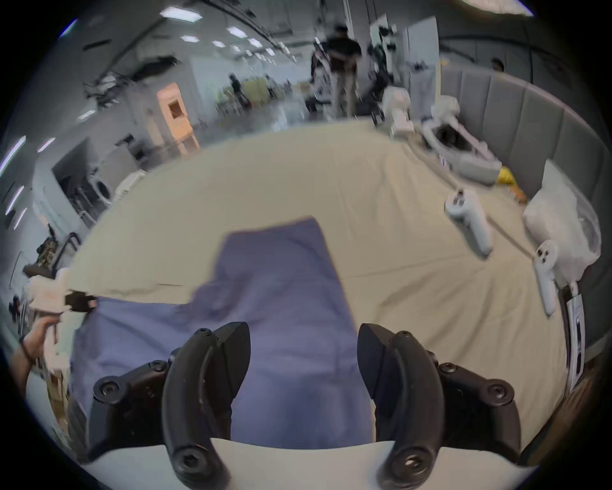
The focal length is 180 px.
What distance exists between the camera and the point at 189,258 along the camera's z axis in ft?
0.823

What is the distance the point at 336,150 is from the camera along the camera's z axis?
0.432 m

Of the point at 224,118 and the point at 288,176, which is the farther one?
the point at 224,118

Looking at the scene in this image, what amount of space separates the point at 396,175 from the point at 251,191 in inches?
11.76

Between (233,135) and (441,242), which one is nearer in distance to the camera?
(441,242)

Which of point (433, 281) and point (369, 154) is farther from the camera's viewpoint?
point (369, 154)

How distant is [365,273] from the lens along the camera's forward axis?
20.1 cm

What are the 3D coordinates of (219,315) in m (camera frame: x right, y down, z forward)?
(-0.102, 0.083, 0.187)

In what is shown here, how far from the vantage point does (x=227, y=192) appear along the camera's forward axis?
359 mm

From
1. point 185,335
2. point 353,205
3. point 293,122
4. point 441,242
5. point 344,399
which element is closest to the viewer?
point 344,399

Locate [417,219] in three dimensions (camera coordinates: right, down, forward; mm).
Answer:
(172, -39, 244)

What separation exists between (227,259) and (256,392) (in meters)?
0.173

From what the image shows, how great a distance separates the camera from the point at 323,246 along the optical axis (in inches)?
9.19

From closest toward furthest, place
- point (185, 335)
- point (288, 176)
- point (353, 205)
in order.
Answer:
point (185, 335)
point (353, 205)
point (288, 176)

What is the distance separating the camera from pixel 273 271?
0.217 metres

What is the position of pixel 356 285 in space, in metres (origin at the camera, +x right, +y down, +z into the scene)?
(0.056, 0.045, 0.193)

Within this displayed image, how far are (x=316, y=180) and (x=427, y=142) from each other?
15.97 inches

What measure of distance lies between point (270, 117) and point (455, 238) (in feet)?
14.038

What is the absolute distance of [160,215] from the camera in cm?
35.4

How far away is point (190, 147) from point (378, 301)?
4.368 meters

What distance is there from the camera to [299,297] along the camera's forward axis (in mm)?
192

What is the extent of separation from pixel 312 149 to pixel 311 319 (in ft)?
1.441

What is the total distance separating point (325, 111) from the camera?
2.552 m
